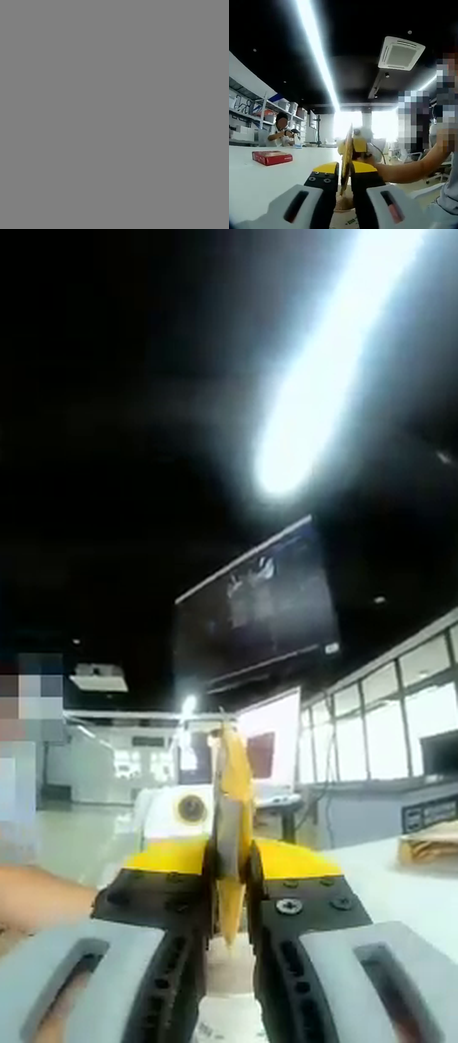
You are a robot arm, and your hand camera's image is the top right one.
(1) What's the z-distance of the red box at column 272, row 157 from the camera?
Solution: 0.39 metres from the camera.
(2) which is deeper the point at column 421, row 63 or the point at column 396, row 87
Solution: The more distant is the point at column 396, row 87.
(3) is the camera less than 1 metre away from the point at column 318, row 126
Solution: No
